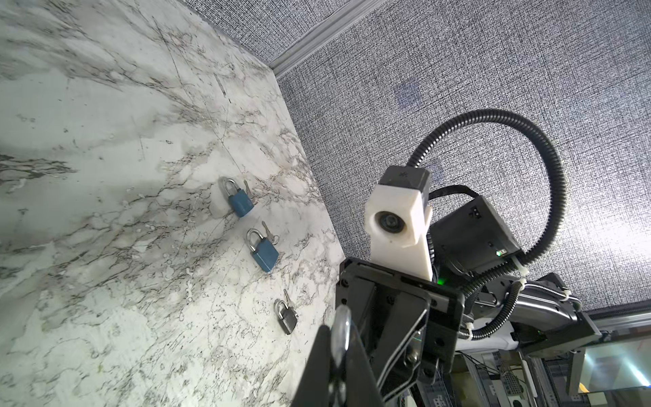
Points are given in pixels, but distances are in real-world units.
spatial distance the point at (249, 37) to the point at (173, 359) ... 706 millimetres
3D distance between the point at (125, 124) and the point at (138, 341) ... 225 millimetres
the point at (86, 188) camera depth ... 217 millimetres
